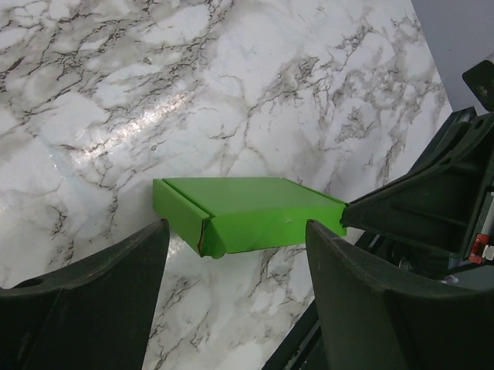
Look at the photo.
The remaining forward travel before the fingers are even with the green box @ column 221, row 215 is 11 mm.
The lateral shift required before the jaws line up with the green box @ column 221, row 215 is 8 mm to the left.
